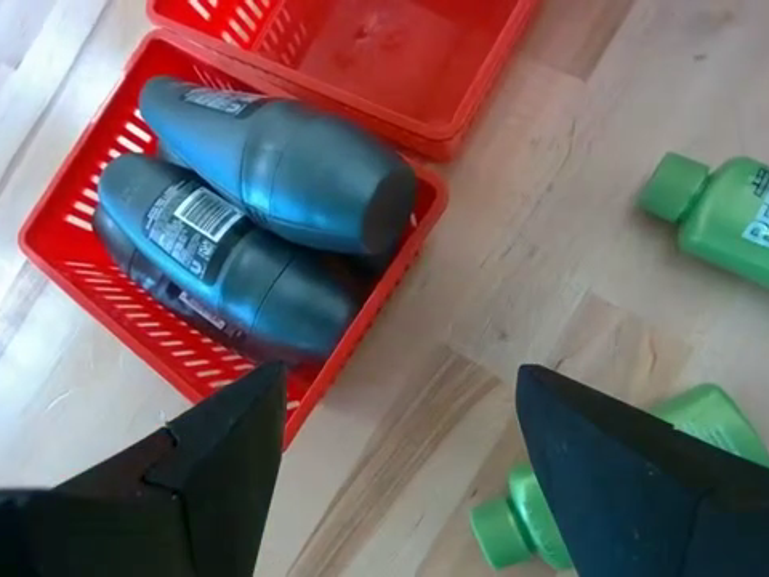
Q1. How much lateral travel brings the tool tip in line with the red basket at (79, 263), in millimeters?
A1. left by 143

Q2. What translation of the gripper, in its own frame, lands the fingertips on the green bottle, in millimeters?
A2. right by 140, up by 9, forward by 87

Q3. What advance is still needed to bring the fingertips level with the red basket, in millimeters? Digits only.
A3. 140

